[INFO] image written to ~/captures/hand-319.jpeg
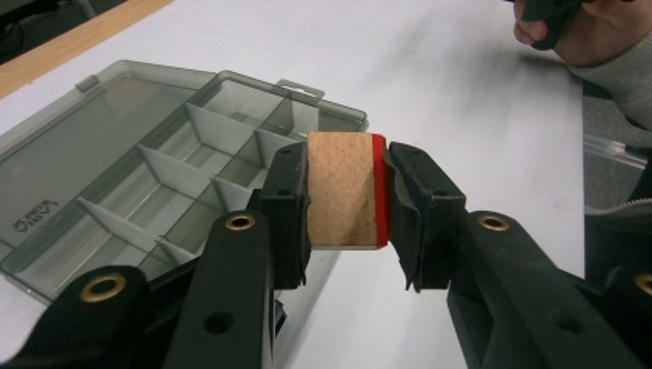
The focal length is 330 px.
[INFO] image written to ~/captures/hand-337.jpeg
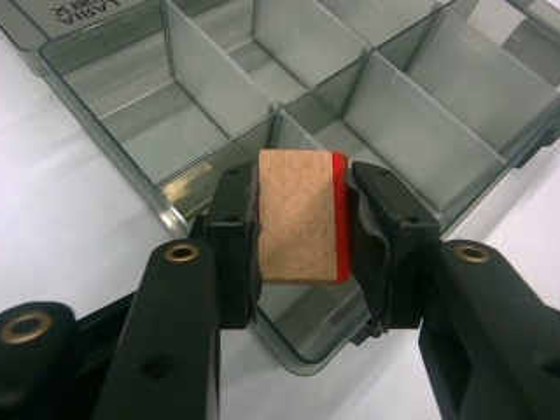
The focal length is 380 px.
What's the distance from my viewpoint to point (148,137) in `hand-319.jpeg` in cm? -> 23.0 centimeters.
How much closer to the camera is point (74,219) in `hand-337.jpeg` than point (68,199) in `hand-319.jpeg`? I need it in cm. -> 9.9 centimeters.
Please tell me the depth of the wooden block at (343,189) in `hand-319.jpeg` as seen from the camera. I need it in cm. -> 9.3 centimeters.
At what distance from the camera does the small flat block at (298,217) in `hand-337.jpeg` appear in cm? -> 9.3 centimeters.
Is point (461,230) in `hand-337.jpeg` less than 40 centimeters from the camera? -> Yes.
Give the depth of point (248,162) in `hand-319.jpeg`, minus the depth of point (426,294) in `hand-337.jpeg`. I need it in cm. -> 16.2 centimeters.
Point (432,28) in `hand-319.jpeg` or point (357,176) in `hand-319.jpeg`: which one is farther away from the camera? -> Point (432,28) in `hand-319.jpeg`.
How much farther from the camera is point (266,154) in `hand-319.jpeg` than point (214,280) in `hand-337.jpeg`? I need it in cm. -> 18.1 centimeters.
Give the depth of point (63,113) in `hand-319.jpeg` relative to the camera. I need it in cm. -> 30.0 centimeters.
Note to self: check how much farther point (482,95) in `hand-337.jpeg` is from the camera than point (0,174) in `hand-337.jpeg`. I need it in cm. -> 2.6 centimeters.
